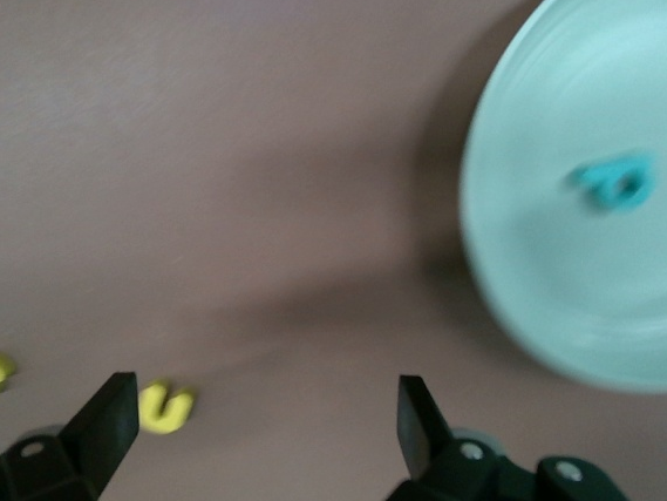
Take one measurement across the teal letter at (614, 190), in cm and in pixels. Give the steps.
Real size ≈ 2.3 cm
Edges: (607, 160), (618, 208)
Apparent size = √((618 − 607)² + (208 − 160)²) = 49 px
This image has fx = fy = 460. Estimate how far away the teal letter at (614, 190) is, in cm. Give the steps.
Distance = focal length × real size / apparent size = 460 × 2.3 / 49 = 21.6 cm
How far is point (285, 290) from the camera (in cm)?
22.5
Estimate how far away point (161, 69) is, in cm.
20.2
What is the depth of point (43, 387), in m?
0.235
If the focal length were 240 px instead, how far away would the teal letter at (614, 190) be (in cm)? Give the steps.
Distance = focal length × real size / apparent size = 240 × 2.3 / 49 = 11.3 cm
